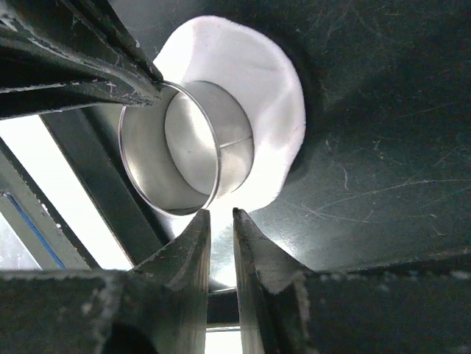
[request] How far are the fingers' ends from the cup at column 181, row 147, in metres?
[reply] 0.056
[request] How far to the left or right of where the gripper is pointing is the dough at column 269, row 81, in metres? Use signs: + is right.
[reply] 0.022
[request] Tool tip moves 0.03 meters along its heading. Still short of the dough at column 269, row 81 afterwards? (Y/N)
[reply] Y
